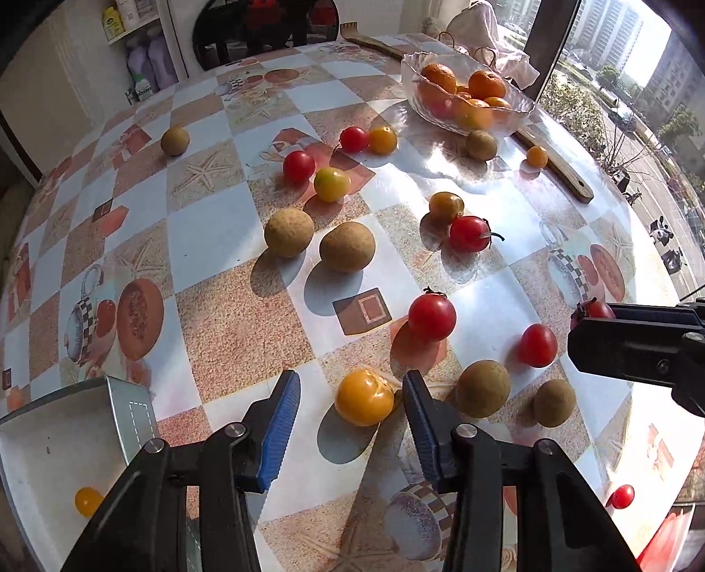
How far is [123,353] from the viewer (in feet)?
0.403

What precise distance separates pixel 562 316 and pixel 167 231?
0.266m

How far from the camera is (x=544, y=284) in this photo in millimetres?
151

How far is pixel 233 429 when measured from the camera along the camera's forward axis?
0.232 feet

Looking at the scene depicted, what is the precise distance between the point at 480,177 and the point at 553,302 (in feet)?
0.349

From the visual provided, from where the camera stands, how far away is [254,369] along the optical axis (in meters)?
0.125

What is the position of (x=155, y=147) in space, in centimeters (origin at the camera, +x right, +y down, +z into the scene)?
(-19.4, -14.2, 20.4)

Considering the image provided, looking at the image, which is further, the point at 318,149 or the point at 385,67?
the point at 385,67

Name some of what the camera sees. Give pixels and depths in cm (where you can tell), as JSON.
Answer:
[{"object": "white box", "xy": [52, 452]}, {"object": "orange-yellow tomato", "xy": [365, 396], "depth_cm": 10.3}, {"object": "worktop", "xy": [221, 253], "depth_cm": 15.2}]

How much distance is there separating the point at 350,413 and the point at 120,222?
0.721 ft

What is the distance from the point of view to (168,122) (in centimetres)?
22.3

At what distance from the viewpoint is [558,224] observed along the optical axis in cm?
17.6

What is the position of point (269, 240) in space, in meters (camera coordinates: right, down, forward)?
(-0.041, -0.023, 0.136)

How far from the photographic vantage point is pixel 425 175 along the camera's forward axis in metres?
0.184

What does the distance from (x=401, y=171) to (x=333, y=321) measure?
11.8cm

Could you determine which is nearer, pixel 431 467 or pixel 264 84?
pixel 431 467

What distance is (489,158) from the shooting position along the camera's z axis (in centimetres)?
18.9
